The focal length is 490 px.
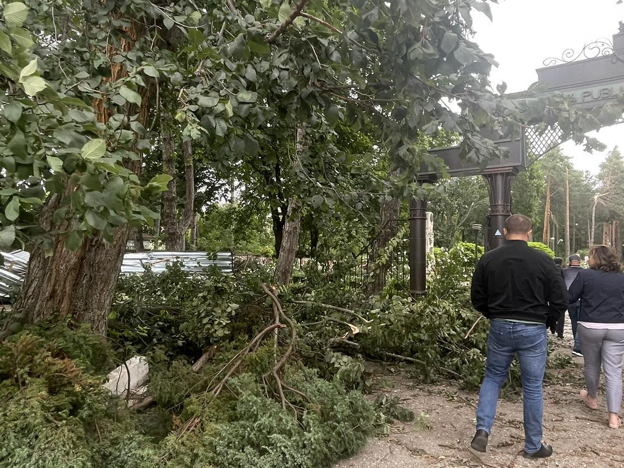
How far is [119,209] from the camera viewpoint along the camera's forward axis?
186 cm

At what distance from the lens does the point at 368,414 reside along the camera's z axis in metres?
3.71

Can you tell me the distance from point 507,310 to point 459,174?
13.8ft

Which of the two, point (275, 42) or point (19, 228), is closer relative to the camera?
point (19, 228)

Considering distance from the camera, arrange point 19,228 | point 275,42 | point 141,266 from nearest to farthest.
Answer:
1. point 19,228
2. point 275,42
3. point 141,266

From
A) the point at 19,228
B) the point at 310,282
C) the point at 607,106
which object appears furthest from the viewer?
the point at 310,282

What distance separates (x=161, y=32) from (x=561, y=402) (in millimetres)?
5268

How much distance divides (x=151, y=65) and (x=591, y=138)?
280cm

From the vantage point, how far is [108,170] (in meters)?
1.77

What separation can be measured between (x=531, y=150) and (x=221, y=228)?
9.67 meters

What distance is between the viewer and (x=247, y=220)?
42.7 feet

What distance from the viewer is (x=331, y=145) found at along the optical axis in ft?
21.1

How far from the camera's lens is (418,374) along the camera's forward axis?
5827 mm

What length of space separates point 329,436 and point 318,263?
4.22 metres

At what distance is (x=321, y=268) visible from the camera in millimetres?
7452

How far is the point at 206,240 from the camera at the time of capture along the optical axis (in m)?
15.2

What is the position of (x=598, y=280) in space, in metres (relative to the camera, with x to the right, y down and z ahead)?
(2.71, 0.44, 4.52)

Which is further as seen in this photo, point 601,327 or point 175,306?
point 175,306

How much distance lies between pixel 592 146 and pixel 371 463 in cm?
262

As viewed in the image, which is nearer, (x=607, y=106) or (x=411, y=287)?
(x=607, y=106)

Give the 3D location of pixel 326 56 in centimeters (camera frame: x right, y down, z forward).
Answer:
(12, -130, 356)

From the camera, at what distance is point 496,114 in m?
3.21

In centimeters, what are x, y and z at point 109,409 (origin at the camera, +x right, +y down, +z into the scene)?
(-129, 113, 330)
